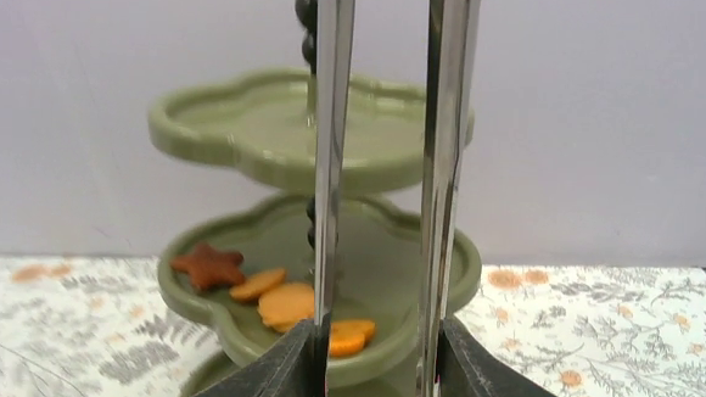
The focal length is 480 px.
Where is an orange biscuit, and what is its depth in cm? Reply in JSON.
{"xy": [264, 281], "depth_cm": 33.4}
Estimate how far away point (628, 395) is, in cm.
43.7
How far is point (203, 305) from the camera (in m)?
0.314
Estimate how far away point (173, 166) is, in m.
0.558
